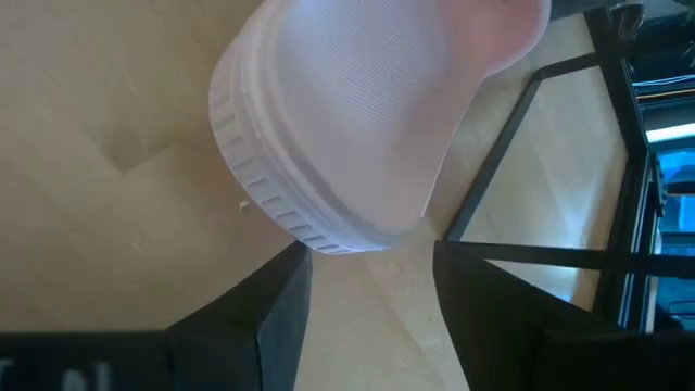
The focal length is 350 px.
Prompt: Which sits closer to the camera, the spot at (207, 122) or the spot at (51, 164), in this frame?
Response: The spot at (51, 164)

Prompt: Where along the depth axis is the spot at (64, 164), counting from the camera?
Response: Approx. 9.2 centimeters

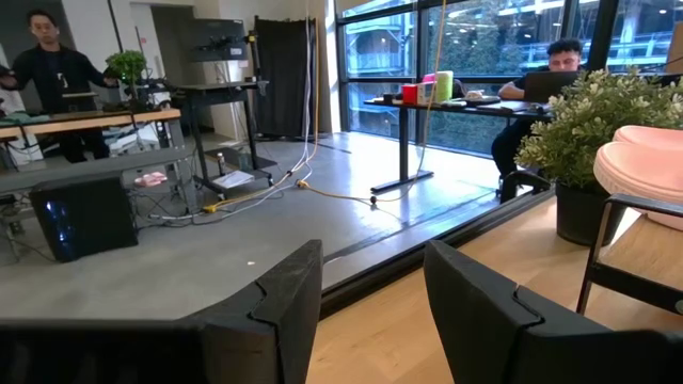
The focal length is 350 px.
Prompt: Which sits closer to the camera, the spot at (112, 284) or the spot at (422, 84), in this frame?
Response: The spot at (112, 284)

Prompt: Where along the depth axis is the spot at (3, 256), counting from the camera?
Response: Approx. 231.6 centimeters

